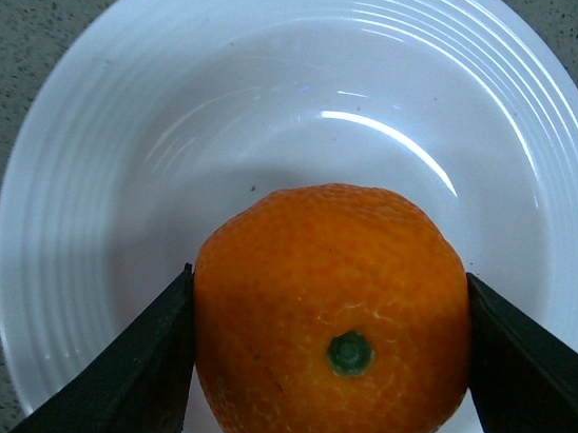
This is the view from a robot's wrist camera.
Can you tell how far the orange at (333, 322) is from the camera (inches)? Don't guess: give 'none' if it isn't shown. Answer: 3.1 inches
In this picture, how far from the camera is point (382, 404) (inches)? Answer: 3.1 inches
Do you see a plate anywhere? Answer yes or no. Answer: Yes
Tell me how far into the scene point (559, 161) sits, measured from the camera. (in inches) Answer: 6.4 inches
